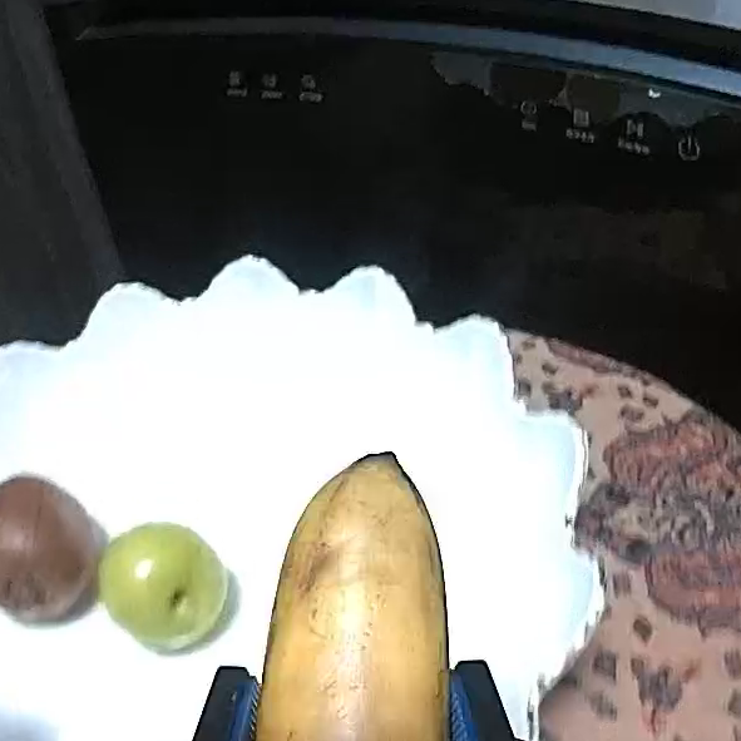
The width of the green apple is 0.05 m.
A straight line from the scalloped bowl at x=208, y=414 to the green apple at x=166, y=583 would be 0.11 m long.
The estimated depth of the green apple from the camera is 0.27 m.
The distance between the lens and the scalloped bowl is 0.36 m.
